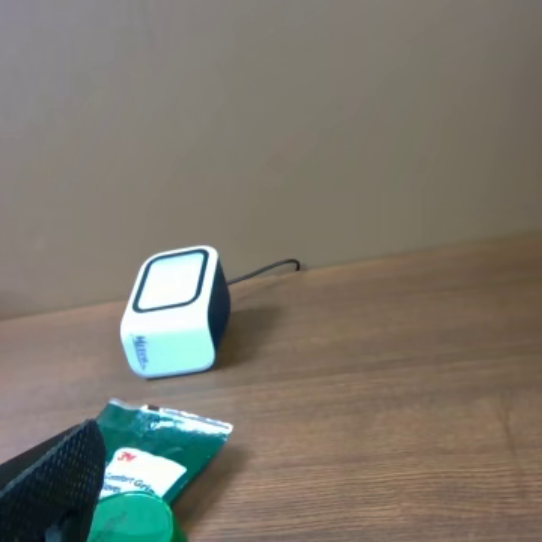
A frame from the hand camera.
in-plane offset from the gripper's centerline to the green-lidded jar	0.099 m to the left, 0.129 m down
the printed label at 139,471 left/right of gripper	left
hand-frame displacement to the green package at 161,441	0.132 m to the left, 0.192 m down, 0.199 m forward
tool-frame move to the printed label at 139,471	0.136 m to the left, 0.188 m down, 0.168 m forward
